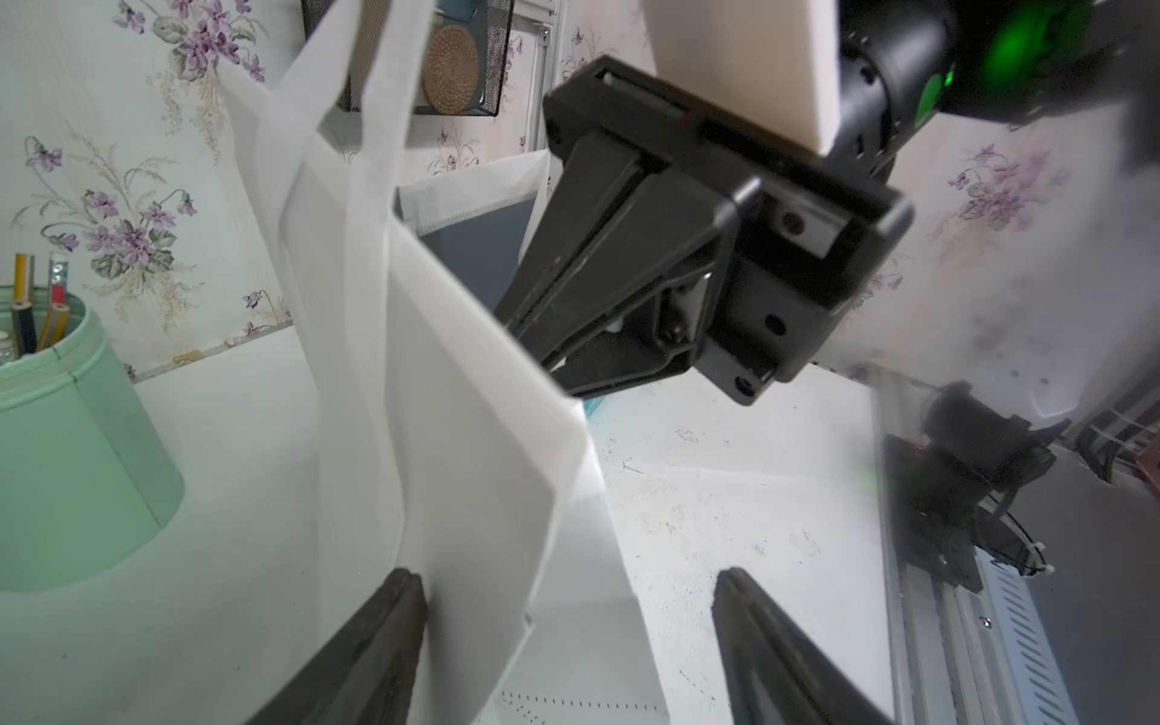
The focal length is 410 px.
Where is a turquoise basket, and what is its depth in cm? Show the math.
Position in the image: (90, 479)
Edges: (91, 310), (91, 576)
Size in pixels = 576 - 310 = 266 px
True size ≈ 17.0 cm
Depth = focal length × true size / size in pixels = 410 × 17.0 / 266 = 26.2 cm
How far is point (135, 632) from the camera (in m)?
0.258
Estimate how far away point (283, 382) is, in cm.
44.5
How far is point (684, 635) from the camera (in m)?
0.315
